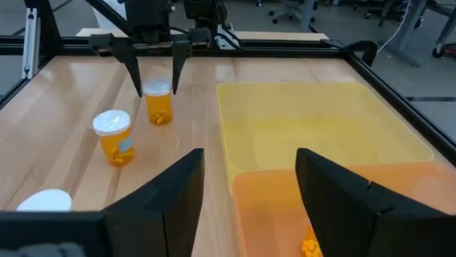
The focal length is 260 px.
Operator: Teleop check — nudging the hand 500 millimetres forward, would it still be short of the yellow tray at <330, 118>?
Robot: nope
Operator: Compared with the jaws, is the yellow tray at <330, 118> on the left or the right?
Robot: right
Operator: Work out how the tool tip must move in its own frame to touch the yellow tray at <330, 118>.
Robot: right: 178 millimetres, down: 117 millimetres, forward: 339 millimetres
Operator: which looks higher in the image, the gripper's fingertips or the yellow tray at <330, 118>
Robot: the yellow tray at <330, 118>
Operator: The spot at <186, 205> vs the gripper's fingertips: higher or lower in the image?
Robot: lower
